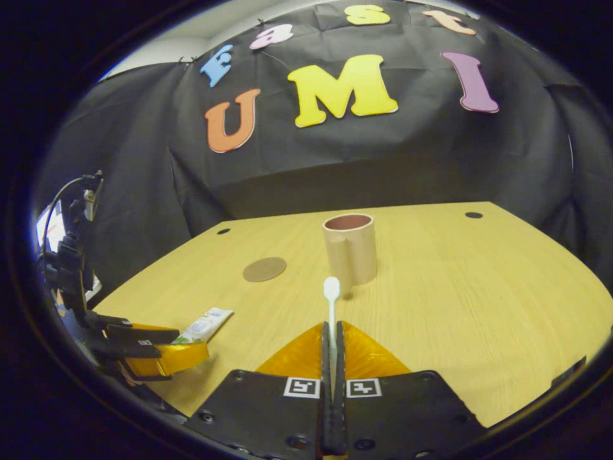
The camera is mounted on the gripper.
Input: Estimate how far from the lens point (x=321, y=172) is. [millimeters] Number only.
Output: 664
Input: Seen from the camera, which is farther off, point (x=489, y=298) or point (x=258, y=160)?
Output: point (x=258, y=160)
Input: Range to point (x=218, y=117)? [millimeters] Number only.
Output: 724
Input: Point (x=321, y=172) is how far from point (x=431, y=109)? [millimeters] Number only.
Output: 447
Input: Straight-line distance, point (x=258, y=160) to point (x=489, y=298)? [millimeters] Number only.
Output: 803
